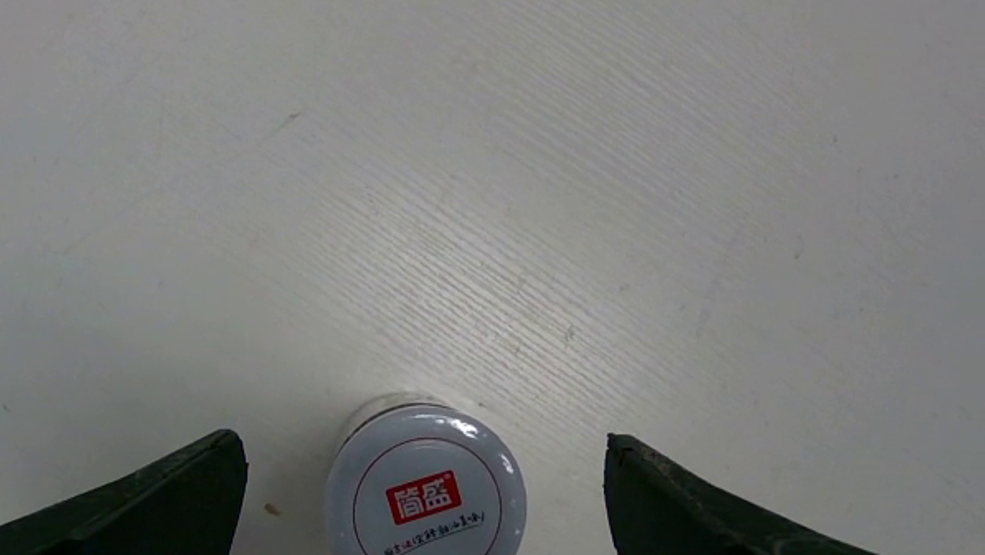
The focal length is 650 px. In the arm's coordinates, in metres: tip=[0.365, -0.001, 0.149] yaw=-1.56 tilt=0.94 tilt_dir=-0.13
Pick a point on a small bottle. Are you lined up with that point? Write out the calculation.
Small bottle: at (426, 493)
Spot straight below the gripper: (401, 437)
Gap right in the picture ≈ 0.008 m
Gap up in the picture ≈ -0.016 m
Picture right, in the arm's axes = (cos(yaw), sin(yaw)) = (cos(-1.56), sin(-1.56)) = (0.011, -1.000)
Picture up, in the arm's axes = (-sin(yaw), cos(yaw)) = (1.000, 0.011)
Move = gap right × picture right + gap up × picture up = 0.008 × (0.011, -1.000) + (-0.016) × (1.000, 0.011) = (-0.016, -0.008) m
Target = tip + move = (0.365, -0.001) + (-0.016, -0.008) = (0.349, -0.009) m
Length of the move = √((-0.016)² + (-0.008)²) = 0.018 m
Lined up (within 0.02 m)? 0.018 < 0.02, so yes
